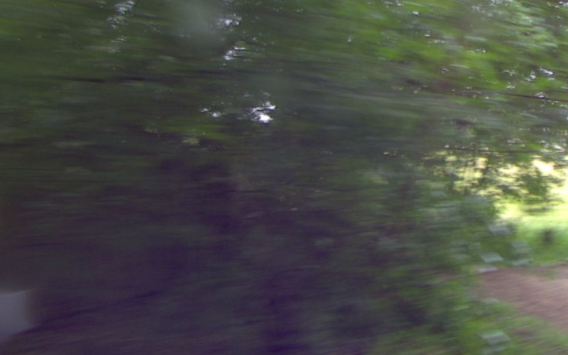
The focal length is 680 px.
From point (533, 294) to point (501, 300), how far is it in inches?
38.3

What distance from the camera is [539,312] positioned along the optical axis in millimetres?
8769

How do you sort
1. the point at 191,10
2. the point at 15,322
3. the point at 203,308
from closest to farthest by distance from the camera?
the point at 191,10
the point at 15,322
the point at 203,308

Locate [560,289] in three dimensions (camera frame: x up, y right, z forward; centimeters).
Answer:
(-167, 426, 1008)

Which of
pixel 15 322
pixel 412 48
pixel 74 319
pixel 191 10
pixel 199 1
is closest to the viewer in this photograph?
pixel 191 10

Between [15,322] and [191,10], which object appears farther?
[15,322]

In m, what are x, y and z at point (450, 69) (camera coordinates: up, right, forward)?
(0.98, 1.58, 6.33)

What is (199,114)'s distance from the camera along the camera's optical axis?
8.86m

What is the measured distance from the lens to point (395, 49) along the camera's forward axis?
6.83m

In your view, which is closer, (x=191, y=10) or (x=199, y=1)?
(x=191, y=10)

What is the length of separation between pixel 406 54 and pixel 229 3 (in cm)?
370

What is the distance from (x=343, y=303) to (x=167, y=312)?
2.45m

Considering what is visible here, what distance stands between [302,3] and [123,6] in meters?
0.79

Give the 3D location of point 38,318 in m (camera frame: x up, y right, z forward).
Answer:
(-1.59, -2.83, 8.30)

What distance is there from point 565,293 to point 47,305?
7.08 meters

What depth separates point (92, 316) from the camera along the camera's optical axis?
8064mm

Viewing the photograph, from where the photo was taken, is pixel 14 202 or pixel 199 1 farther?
pixel 14 202

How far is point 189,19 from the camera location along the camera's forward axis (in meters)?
2.73

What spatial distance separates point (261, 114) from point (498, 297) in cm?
502

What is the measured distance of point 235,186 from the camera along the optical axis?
7527mm

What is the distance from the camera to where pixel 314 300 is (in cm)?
746

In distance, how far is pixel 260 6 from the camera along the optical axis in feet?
9.10

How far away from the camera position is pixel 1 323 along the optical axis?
7.89 metres
